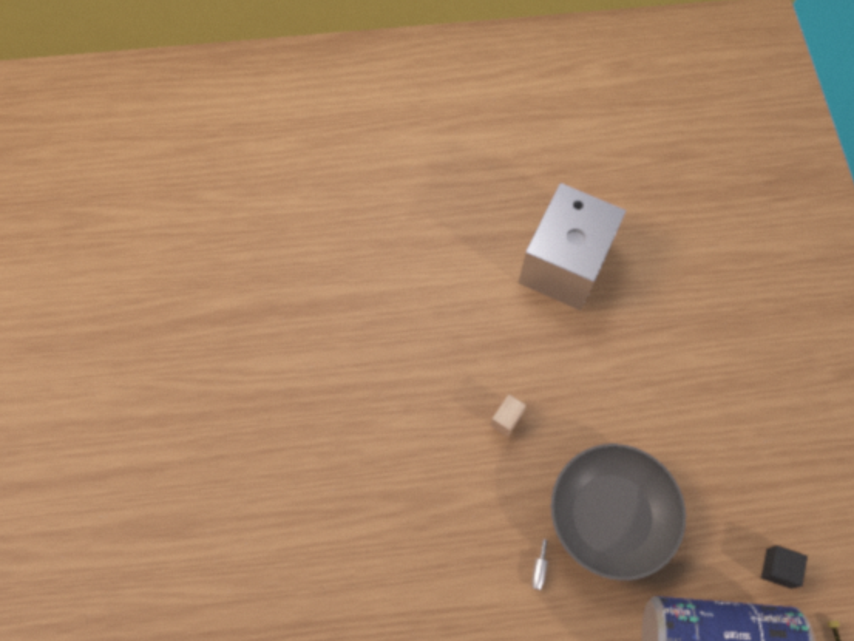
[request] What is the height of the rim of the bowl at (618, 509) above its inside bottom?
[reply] 0.024 m
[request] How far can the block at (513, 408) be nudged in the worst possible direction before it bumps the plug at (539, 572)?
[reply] 0.096 m
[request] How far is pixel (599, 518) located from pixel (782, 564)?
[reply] 0.154 m
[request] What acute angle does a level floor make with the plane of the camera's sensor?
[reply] 22 deg
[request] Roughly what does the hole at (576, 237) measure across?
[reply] 0.018 m
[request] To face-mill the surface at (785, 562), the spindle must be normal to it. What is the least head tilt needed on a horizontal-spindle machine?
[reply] 90 deg
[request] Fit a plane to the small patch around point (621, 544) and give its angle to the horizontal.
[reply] 0 deg
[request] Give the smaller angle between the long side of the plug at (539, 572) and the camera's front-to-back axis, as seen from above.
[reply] 12 deg
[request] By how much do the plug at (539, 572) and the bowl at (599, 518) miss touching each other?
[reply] 0.016 m
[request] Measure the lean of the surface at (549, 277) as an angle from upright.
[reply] 0 deg
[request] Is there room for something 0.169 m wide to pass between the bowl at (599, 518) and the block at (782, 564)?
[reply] no
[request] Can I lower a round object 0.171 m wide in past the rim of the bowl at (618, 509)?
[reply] no
